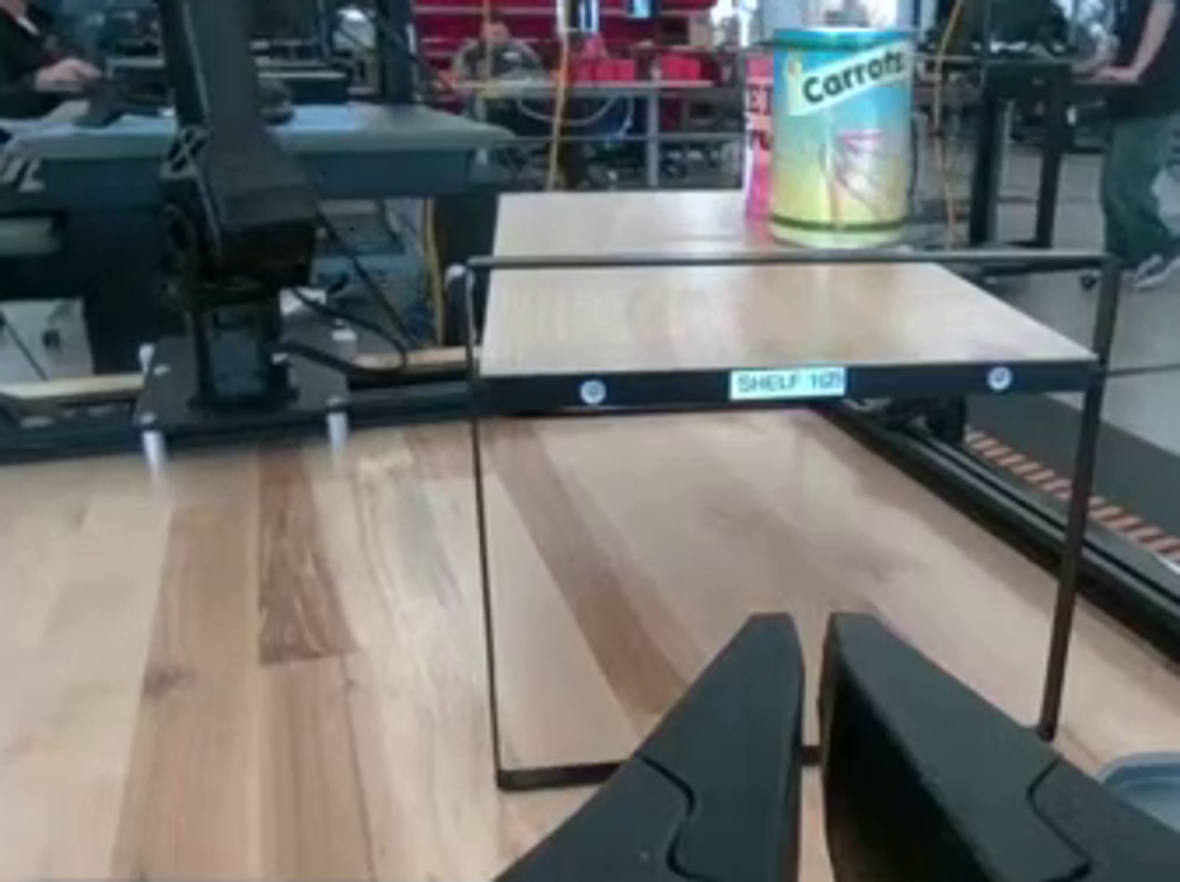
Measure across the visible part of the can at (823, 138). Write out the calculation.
Actual size ≈ 6.3 cm
Edges: (775, 138), (912, 138)
Size in the image = 912 − 775 = 137 px
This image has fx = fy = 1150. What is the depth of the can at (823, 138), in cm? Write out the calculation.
Depth = focal length × actual size / size in the image = 1150 × 6.3 / 137 = 52.9 cm
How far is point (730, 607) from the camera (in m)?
0.516
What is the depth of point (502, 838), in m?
0.367
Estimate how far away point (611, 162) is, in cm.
394.8
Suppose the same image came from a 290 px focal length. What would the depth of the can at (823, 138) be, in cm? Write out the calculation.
Depth = focal length × actual size / size in the image = 290 × 6.3 / 137 = 13.3 cm
